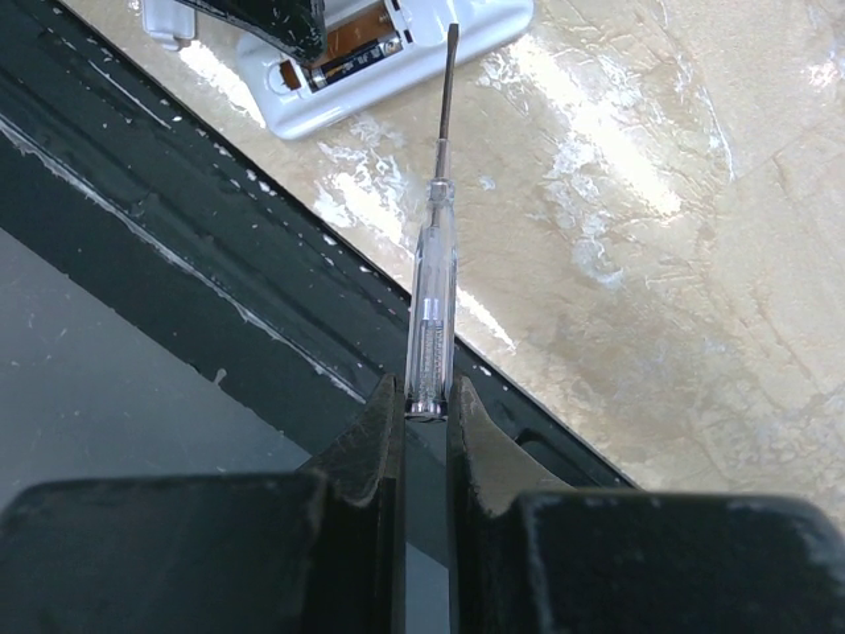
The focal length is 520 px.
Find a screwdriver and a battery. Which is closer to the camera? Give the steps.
Screwdriver: at (427, 370), depth ≈ 13.3 cm
Battery: at (374, 52), depth ≈ 22.7 cm
Depths: 13.3 < 22.7
Closer to the camera: screwdriver
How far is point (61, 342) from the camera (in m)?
0.289
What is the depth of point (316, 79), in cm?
23.0
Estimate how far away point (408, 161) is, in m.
0.261
